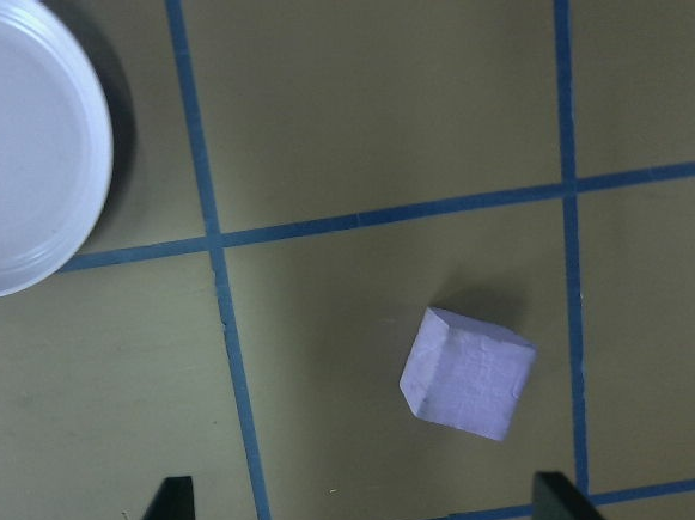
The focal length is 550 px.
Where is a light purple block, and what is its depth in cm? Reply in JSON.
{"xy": [468, 367], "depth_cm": 33.0}
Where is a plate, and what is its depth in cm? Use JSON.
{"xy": [20, 136], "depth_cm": 35.2}
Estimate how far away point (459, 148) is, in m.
0.361
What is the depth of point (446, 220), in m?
0.371
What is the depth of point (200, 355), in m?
0.387
